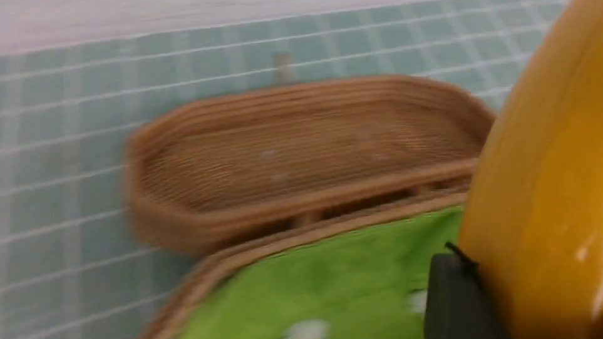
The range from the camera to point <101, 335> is 398mm.
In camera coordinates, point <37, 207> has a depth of 457mm.
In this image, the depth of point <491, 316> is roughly 87mm.
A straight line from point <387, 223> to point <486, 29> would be 409mm long.
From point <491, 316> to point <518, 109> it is 37mm.
